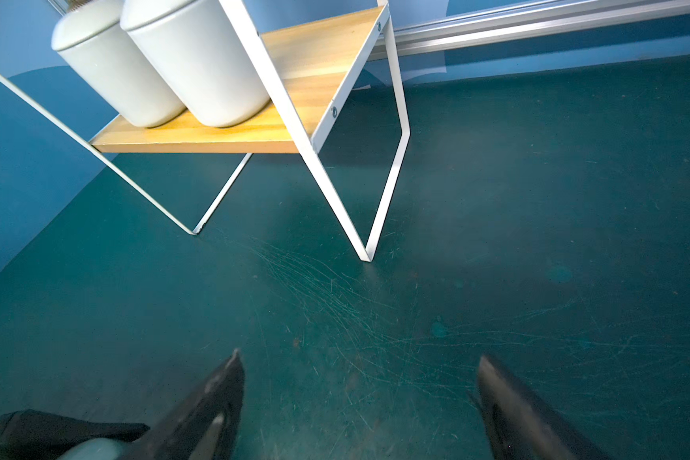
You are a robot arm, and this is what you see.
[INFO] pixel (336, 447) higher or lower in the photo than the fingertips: lower
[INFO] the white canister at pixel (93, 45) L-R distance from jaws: 21.6 cm to the left
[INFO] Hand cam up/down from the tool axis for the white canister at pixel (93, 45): up
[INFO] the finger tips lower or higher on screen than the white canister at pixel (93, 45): lower
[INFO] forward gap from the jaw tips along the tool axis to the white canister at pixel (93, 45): 18.9 cm
